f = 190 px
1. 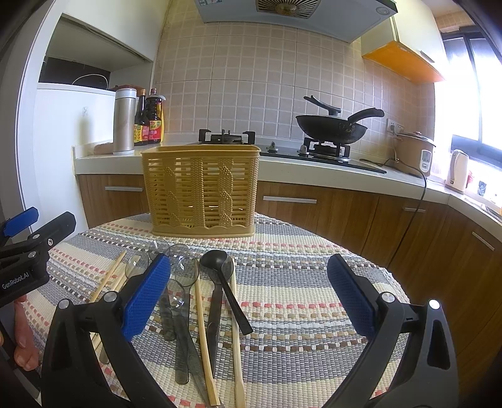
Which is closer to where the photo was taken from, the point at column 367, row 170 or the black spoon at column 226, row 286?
The black spoon at column 226, row 286.
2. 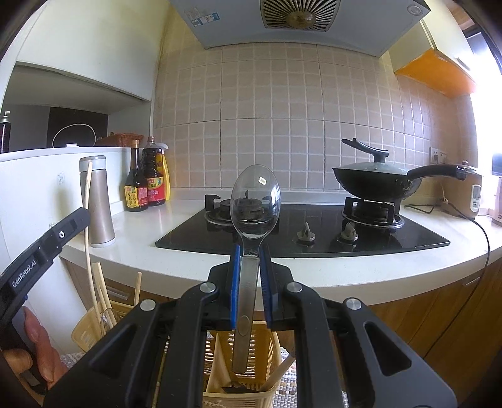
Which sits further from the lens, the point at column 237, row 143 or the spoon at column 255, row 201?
The point at column 237, row 143.
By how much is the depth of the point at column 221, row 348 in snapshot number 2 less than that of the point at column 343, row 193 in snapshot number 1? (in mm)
351 millimetres.
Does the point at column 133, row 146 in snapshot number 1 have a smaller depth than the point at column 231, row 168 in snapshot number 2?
Yes.
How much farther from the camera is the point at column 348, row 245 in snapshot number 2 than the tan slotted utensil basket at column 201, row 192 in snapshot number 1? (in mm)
72 millimetres.
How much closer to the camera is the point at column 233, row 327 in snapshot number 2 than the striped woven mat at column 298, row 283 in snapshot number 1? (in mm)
168 millimetres.
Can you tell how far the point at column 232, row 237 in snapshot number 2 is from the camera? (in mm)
424 millimetres.
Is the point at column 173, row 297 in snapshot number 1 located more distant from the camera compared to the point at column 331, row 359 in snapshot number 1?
Yes.
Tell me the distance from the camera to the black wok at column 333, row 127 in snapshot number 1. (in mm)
620 millimetres.
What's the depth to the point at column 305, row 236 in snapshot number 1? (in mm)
334 millimetres.
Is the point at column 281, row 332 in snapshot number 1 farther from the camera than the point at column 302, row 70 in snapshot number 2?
No.
